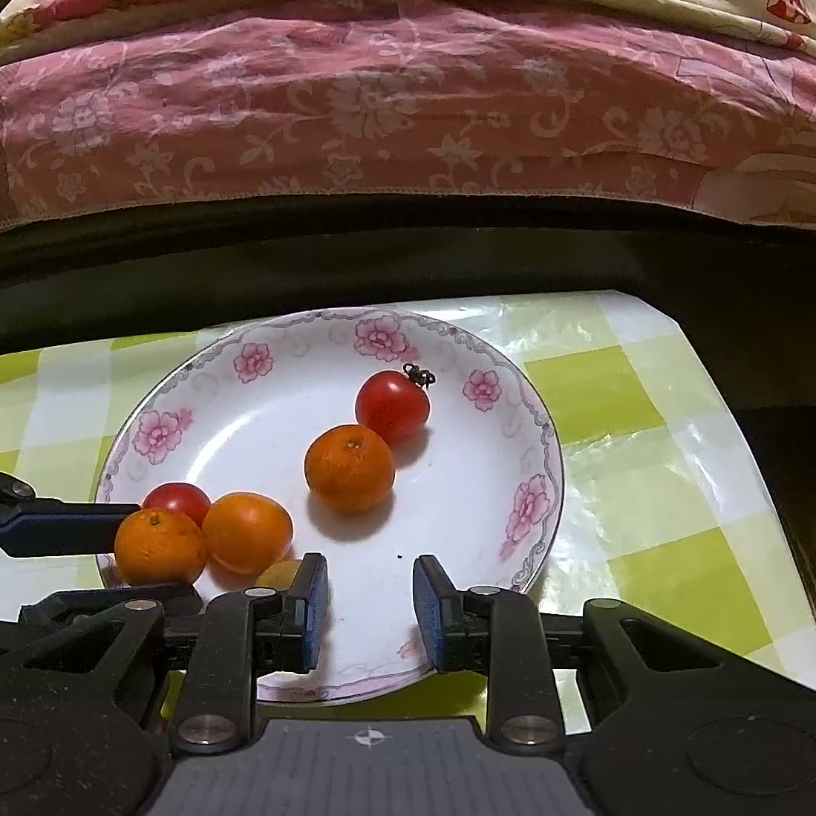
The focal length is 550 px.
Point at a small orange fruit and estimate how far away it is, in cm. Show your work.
Pixel: (350, 462)
Opposite edges: (319, 437), (382, 500)
Size in pixels = √((382 − 319)² + (500 − 437)²) = 89 px
Real size ≈ 3.4 cm
Distance from the camera = focal length × real size / size in pixels = 550 × 3.4 / 89 = 21.0 cm
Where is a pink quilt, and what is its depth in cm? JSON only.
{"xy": [375, 93], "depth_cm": 23.7}
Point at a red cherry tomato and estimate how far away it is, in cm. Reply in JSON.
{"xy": [189, 495], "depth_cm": 20.2}
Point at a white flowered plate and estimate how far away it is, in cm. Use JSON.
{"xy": [234, 418], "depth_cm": 25.6}
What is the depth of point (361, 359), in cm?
26.4
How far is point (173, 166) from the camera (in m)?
0.259
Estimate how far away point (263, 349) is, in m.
0.263
